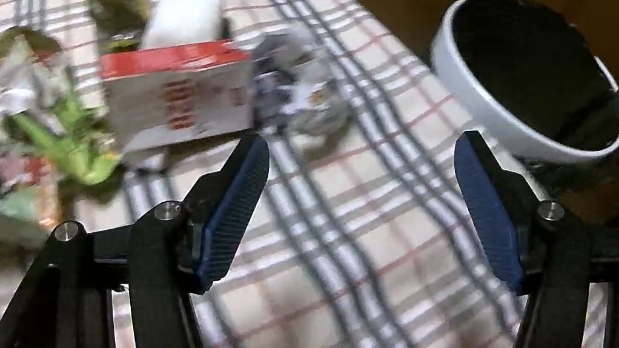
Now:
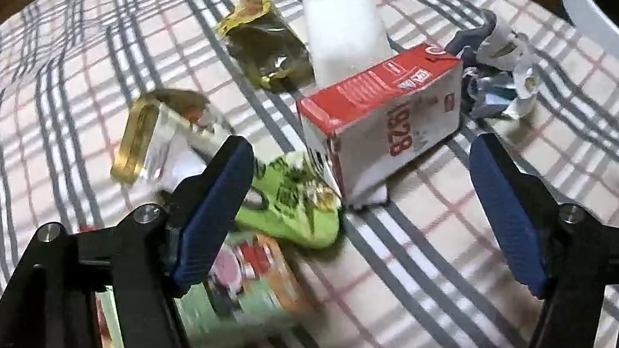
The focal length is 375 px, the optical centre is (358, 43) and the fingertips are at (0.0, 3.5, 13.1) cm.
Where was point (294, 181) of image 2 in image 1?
[92, 126]
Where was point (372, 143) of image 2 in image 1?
[147, 107]
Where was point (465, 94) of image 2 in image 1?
[255, 94]
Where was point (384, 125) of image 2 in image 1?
[161, 95]
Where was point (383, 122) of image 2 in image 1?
[159, 91]
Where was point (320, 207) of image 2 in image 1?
[106, 155]
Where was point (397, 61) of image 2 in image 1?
[199, 46]
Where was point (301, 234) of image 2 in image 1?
[77, 168]
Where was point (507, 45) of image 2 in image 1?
[303, 56]
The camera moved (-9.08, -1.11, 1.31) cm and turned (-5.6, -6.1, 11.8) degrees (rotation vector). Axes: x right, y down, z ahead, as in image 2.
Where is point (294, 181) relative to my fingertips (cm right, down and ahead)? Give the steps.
Same point in image 1: (92, 126)
Lens distortion: too large to triangulate
Depth by eye ~ 17.7 cm
Right of the camera ~ -3.2 cm
Down from the camera ~ 6.9 cm
From the fingertips = (right, down, depth) - fingertips = (-3.2, 6.9, 17.7) - (0.0, 3.5, 13.1) = (-3.2, 3.4, 4.6) cm
Is that point where the fingertips would close? no
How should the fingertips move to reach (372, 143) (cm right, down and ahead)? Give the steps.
Same point in image 1: (147, 107)
Lens distortion: too large to triangulate
Depth by eye ~ 17.2 cm
Right of the camera = (x - centre x) * depth / focal length = (372 - 358) * 17.2 / 375 = 0.6 cm
Down from the camera = (y - centre y) * depth / focal length = (143 - 43) * 17.2 / 375 = 4.6 cm
From the fingertips = (right, down, depth) - fingertips = (0.6, 4.6, 17.2) - (0.0, 3.5, 13.1) = (0.6, 1.1, 4.1) cm
Is that point where the fingertips would close? no
